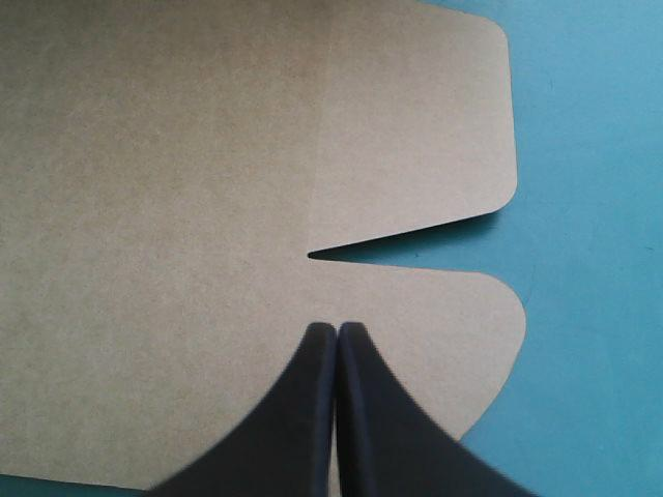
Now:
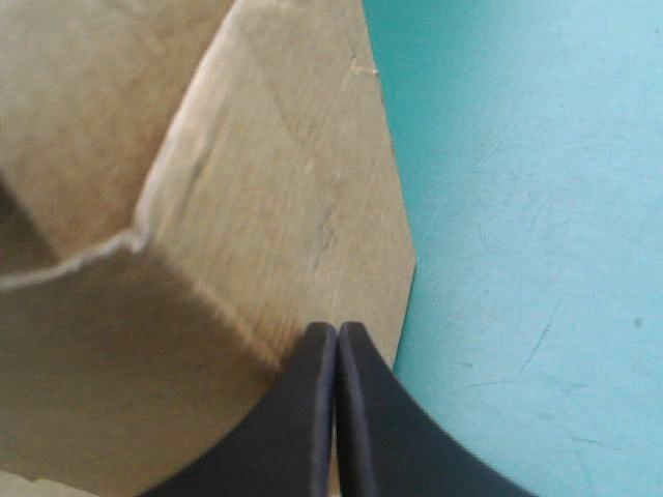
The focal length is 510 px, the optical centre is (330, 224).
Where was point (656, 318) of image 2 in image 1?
out of view
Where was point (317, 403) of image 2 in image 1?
on the gripper
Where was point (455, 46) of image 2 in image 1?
out of view
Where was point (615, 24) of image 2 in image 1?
out of view
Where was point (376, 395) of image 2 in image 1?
on the gripper
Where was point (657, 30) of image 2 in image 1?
out of view
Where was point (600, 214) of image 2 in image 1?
out of view
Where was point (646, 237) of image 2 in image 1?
out of view
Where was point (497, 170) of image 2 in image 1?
out of view
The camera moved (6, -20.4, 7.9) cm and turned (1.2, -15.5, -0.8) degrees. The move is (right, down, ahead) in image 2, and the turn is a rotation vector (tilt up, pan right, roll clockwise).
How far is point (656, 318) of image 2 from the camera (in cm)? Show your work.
Same point in image 1: out of view, so can't triangulate
Depth ≈ 22.2 cm
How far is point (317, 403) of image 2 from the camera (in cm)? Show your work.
Same point in image 1: it moves with the camera, so can't triangulate
Depth ≈ 8.4 cm
